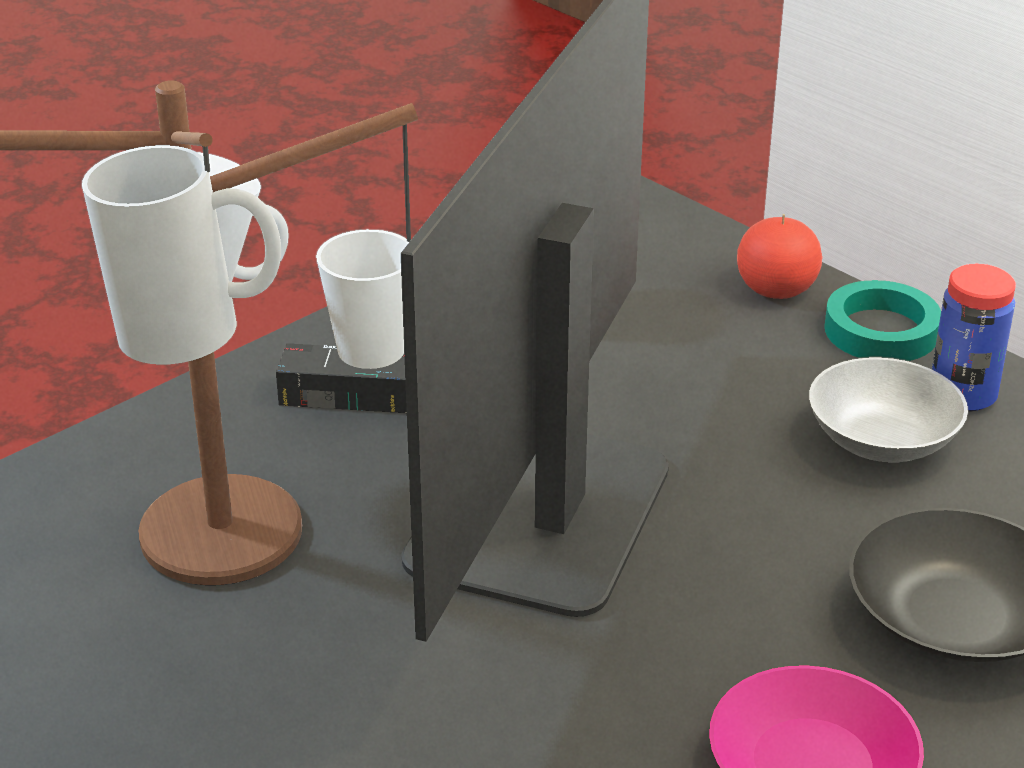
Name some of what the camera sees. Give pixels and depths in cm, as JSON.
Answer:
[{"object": "cup", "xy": [364, 300], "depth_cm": 134.4}, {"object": "bowl", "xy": [887, 408], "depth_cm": 161.5}]

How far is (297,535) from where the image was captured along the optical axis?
1.462 metres

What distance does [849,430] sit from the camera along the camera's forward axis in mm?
1591

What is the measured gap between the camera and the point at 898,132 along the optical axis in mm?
2047

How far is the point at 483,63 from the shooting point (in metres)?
3.953

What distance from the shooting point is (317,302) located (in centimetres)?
315.9

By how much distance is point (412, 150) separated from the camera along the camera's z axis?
142.57 inches

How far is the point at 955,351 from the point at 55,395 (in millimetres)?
1748

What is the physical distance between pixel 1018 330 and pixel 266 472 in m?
0.923

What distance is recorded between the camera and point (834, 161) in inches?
84.05

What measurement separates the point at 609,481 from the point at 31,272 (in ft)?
6.480

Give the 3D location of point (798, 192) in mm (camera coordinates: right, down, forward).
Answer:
(345, -231, 2197)

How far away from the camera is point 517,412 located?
1.363m

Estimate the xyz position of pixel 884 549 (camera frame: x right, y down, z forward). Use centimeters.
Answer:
(29.2, 13.0, 143.3)

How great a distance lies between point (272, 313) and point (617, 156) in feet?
5.608

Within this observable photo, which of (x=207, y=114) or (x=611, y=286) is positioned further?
(x=207, y=114)

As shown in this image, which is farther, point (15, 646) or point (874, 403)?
point (874, 403)
